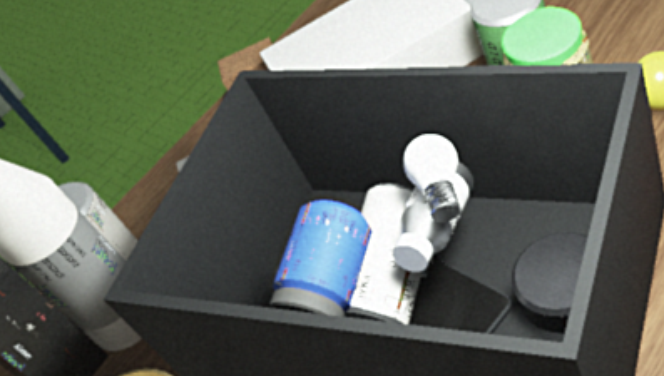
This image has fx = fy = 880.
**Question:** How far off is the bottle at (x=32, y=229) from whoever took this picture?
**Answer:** 793 mm

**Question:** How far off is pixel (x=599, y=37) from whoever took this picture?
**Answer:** 947 mm

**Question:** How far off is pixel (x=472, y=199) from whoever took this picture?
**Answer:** 862 mm

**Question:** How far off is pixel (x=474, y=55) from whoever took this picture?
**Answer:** 998 mm

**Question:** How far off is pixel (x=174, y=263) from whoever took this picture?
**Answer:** 773 mm

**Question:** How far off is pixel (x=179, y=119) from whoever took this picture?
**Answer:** 2500 mm

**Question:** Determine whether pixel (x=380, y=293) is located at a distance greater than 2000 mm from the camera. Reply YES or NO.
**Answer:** NO

